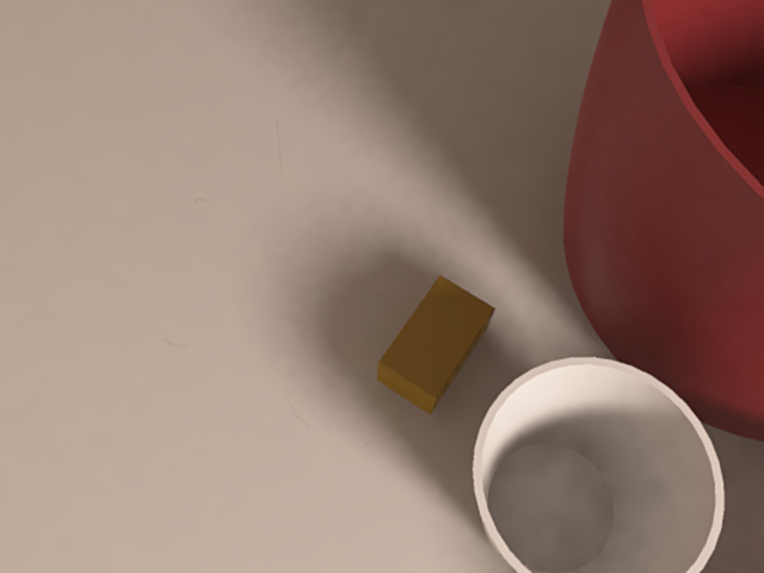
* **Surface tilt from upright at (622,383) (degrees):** 10°
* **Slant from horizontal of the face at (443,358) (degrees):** 0°
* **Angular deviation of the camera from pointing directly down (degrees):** 24°
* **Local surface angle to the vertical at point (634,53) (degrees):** 1°
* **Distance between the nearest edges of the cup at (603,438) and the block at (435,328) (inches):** 1.2 inches
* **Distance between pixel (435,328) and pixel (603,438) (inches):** 3.4 inches
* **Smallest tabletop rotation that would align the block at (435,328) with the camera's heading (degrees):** 31°
